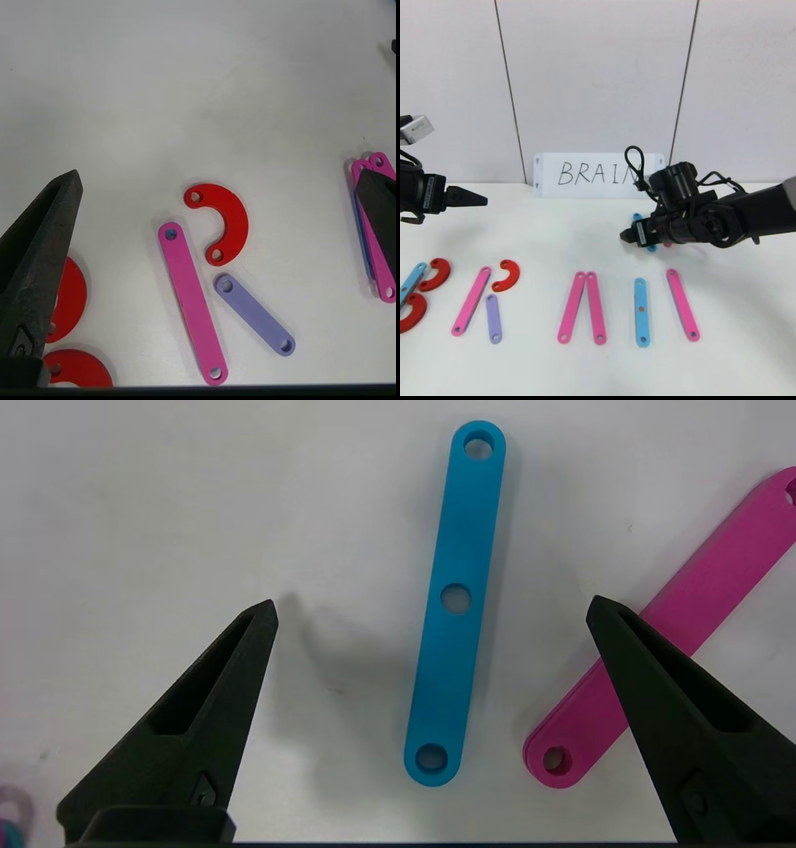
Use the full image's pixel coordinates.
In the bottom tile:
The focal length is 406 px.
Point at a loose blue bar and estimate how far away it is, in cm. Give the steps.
Pixel: (456, 604)
Edge pixels: (427, 599), (483, 608)
Apparent size = √((483 − 427)² + (608 − 599)²) = 57 px
Actual size ≈ 1.8 cm
Depth = focal length × actual size ÷ apparent size = 406 × 1.8 ÷ 57 = 12.8 cm
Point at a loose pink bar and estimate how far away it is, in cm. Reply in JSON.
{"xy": [713, 578], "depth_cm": 12.6}
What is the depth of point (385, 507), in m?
0.14
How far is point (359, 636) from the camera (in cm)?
13.8
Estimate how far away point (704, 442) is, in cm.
13.7
